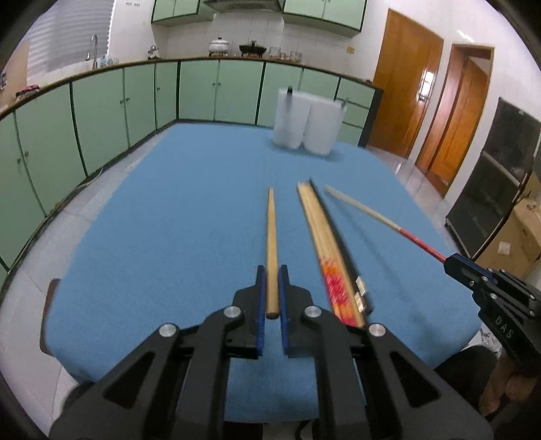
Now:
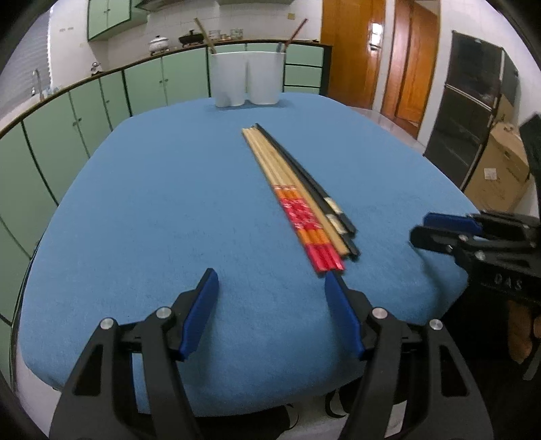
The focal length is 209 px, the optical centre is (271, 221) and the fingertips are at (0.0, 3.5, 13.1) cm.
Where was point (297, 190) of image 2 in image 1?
[337, 266]
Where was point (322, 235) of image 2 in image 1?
[348, 310]
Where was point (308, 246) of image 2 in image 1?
[337, 317]
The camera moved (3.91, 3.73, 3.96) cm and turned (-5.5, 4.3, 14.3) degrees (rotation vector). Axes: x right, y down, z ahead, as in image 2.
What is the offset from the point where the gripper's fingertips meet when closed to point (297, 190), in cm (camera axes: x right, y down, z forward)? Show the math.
Match in image 1: (337, 266)
Lens distortion: small
Without the rotation = (337, 266) rotated by (5.5, -4.3, -14.3) degrees = (326, 230)
Disparity in y = 230 - 190 = 40 px
Pixels from centre = 230 - 221 = 9 px
Depth = (focal length * move down - pixels from centre * move ahead) / disparity = (209 * 3.73 - 9 * 3.96) / 40 = (779.57 - 35.64) / 40 = 743.93 / 40 = 18.6 cm
Right of the camera = (x - centre x) * depth / focal length = (297 - 271) * 18.6 / 209 = 2.3 cm
Down from the camera = (y - centre y) * depth / focal length = (190 - 221) * 18.6 / 209 = -2.8 cm
From the fingertips = (right, down, depth) - fingertips = (2.3, -2.8, 18.6) - (0.0, 3.5, 13.1) = (2.3, -6.3, 5.5) cm
Between the fingers? no
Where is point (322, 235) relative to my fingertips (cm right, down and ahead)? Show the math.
Match in image 1: (348, 310)
Lens distortion: too large to triangulate
Depth ~ 14.3 cm
Right of the camera = (x - centre x) * depth / focal length = (322 - 271) * 14.3 / 209 = 3.5 cm
Down from the camera = (y - centre y) * depth / focal length = (235 - 221) * 14.3 / 209 = 1.0 cm
From the fingertips = (right, down, depth) - fingertips = (3.5, 1.0, 14.3) - (0.0, 3.5, 13.1) = (3.5, -2.5, 1.2) cm
Between the fingers? no
